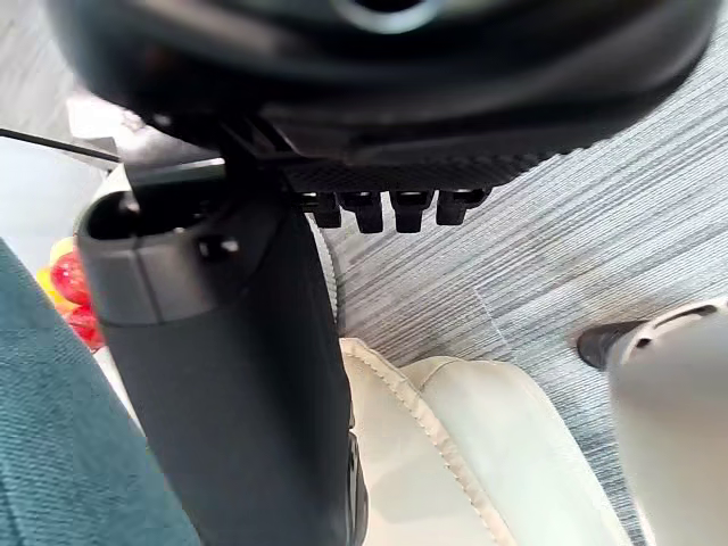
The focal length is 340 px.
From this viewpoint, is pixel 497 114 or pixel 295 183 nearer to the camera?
pixel 497 114

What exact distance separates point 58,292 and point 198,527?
0.635m

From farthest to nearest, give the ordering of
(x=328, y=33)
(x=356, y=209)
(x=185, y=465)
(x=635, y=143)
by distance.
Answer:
(x=635, y=143), (x=356, y=209), (x=185, y=465), (x=328, y=33)

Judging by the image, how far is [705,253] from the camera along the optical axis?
1.508ft

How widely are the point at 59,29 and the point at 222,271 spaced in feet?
0.116

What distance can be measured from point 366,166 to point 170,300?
1.60 inches

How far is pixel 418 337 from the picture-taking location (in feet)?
2.076

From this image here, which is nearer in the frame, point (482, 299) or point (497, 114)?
point (497, 114)

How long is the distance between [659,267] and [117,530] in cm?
62.6

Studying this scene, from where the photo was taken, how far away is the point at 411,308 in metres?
0.644

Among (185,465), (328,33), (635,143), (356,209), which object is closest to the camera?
(328,33)

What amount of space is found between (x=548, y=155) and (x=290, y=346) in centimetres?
5.7

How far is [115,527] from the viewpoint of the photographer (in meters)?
0.134

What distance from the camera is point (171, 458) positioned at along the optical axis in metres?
0.061

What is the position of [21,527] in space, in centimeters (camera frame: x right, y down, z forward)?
(-11.9, 8.5, 11.1)

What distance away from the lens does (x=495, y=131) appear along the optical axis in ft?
0.166

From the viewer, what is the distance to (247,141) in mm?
57

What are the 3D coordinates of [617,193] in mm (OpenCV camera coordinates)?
(370, -127, 512)

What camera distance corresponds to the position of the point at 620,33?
4.1cm

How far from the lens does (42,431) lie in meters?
0.140

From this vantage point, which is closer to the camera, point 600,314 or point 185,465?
point 185,465

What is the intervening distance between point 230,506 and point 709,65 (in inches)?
29.25

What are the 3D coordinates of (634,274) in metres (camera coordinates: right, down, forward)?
(0.381, -0.005, 0.494)
